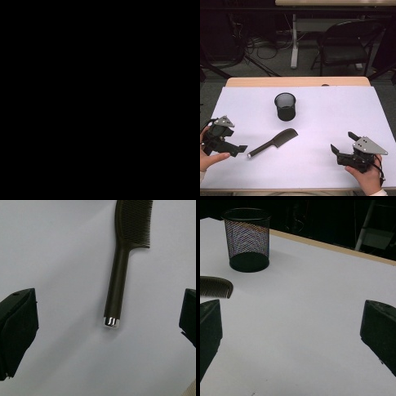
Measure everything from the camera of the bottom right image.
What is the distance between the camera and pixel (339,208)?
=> 177.3 cm
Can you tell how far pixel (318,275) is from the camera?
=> 35.1 cm
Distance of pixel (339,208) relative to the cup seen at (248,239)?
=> 173.1 cm
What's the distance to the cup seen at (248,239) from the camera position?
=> 29.7 cm
